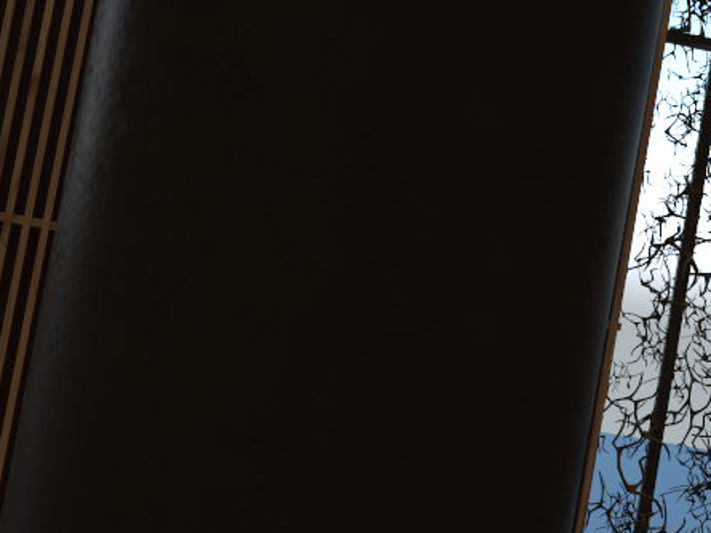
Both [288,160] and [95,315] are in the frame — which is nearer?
[288,160]

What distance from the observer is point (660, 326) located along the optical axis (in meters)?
6.83

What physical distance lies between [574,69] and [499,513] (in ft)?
0.67

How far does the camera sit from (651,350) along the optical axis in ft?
22.4

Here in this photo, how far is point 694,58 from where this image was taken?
6.84 metres

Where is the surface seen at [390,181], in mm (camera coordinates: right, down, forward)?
(15, -37, 613)

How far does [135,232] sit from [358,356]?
0.12m

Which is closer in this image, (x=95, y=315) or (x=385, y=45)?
(x=385, y=45)

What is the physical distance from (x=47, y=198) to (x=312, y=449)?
18.4ft

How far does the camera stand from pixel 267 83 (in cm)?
62

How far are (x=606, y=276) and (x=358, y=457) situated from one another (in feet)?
0.55

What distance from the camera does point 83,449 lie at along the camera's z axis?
25.4 inches

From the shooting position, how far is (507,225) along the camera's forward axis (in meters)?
0.63

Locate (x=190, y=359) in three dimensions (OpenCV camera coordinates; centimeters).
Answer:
(-7, 4, 62)

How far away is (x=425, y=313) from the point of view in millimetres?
619

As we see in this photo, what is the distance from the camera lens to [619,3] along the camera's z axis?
2.18ft

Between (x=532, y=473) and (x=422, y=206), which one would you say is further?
(x=532, y=473)

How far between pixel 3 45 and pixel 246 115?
221 inches

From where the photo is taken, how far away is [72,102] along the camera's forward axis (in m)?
6.02

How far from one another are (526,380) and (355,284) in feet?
0.32

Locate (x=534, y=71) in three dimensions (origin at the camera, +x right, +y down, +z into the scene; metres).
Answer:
(0.08, -0.09, 0.63)
